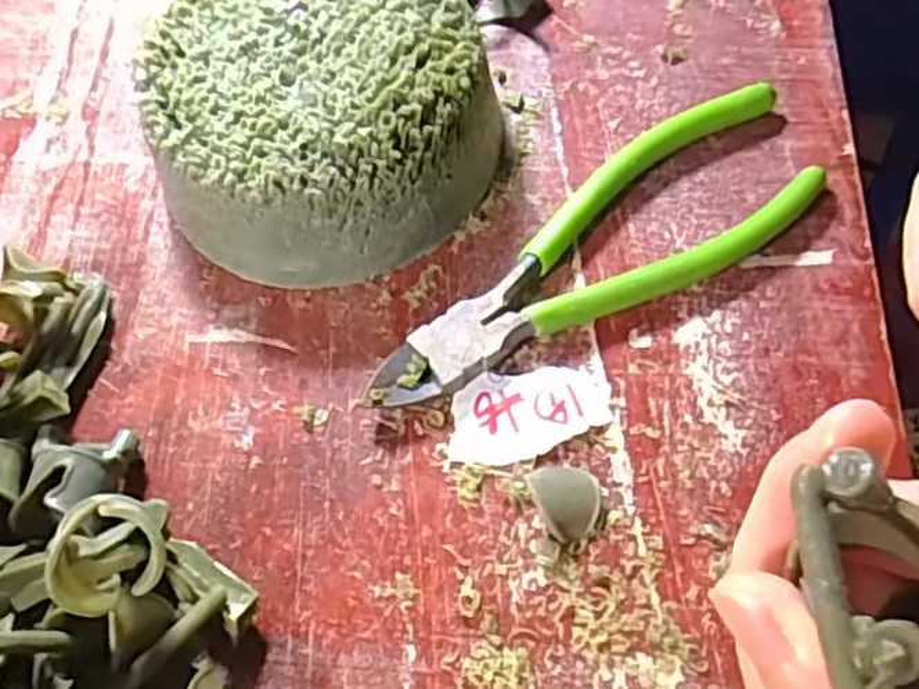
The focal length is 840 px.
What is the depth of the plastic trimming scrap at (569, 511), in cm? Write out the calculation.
Opposite edges: (564, 466), (564, 546)
Actual span across the line of sight ≈ 2.1 cm
Apparent span = 546 − 466 = 80 px
Distance from the camera = focal length × actual span / apparent span = 840 × 2.1 / 80 = 22.1 cm
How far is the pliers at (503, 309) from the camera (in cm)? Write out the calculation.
Opposite edges: (366, 399), (825, 169)
Actual span across the line of sight ≈ 15.4 cm
Apparent span = √((825 − 366)² + (399 − 169)²) = 513 px
Distance from the camera = focal length × actual span / apparent span = 840 × 15.4 / 513 = 25.2 cm
